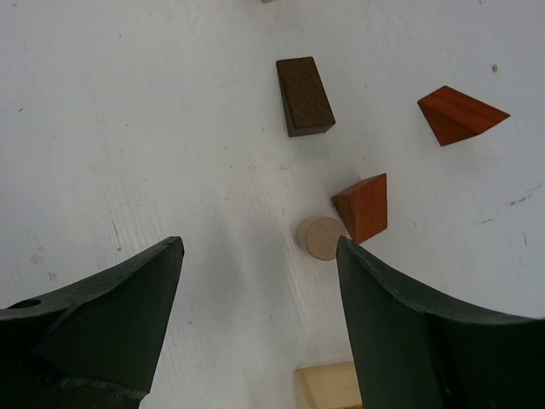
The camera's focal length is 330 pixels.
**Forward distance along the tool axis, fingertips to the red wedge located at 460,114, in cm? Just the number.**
12.7

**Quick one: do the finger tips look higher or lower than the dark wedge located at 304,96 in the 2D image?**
lower

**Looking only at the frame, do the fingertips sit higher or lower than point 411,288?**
higher

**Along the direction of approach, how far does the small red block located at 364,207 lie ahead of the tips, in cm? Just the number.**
6.5

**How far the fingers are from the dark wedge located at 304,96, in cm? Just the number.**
13.4

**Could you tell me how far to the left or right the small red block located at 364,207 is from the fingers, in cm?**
right: 6.8

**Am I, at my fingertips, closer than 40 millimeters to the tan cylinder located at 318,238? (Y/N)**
N

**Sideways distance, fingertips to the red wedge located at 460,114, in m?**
right: 0.143

